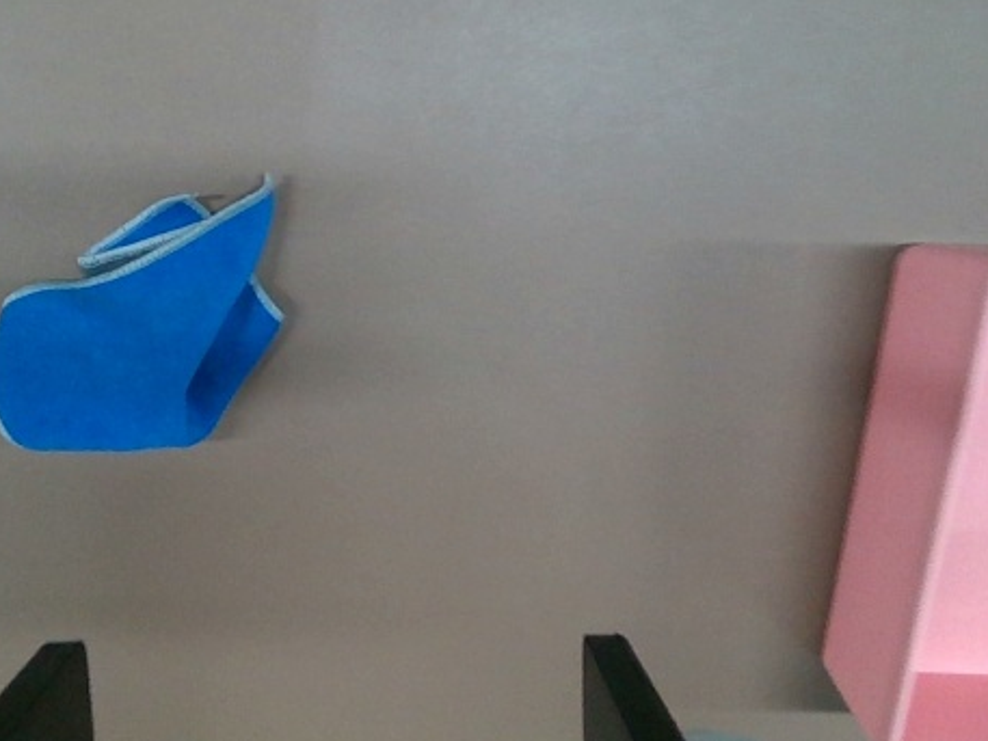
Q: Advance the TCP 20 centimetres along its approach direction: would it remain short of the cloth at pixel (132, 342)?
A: yep
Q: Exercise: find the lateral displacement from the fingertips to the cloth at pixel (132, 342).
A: Maybe 142 millimetres to the left.
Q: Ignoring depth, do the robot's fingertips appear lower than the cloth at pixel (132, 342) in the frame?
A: Yep.
